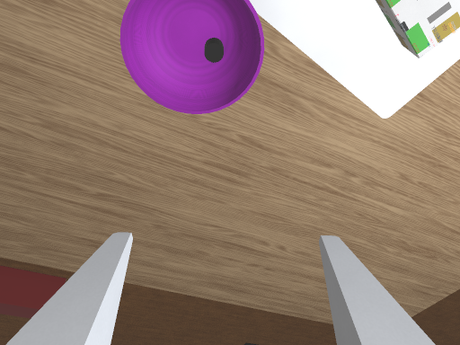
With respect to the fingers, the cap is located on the left.
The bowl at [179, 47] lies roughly 0.239 meters from the fingertips.
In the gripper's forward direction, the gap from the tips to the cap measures 0.220 meters.
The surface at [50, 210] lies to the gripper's left.
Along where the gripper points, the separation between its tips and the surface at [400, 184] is 0.251 meters.
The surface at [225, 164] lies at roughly 0.415 meters from the camera.
